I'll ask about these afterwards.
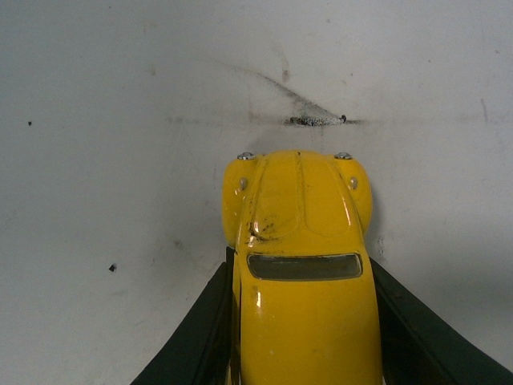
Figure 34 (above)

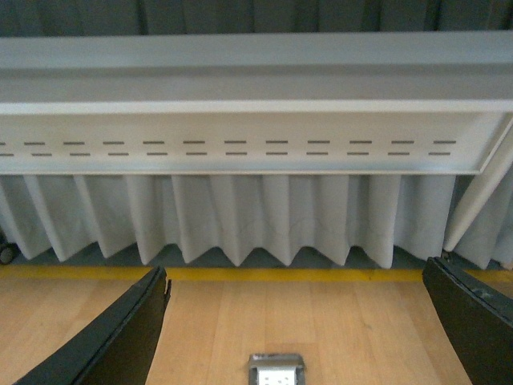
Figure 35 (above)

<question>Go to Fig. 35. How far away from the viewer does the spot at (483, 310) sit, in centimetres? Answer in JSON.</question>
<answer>{"answer_cm": 7.5}</answer>
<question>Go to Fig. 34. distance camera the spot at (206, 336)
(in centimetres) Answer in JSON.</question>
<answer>{"answer_cm": 6.9}</answer>
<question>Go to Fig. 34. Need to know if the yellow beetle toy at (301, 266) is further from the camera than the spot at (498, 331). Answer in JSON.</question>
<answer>{"answer": false}</answer>
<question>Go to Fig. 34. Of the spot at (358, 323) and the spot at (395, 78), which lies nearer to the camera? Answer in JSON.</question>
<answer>{"answer": "spot at (358, 323)"}</answer>
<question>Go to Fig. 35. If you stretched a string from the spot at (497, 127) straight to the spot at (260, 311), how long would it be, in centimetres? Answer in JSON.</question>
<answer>{"answer_cm": 66.3}</answer>
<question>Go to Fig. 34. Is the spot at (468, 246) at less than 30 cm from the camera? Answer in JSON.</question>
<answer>{"answer": true}</answer>
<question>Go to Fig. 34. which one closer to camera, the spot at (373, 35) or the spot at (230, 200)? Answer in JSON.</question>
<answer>{"answer": "spot at (230, 200)"}</answer>
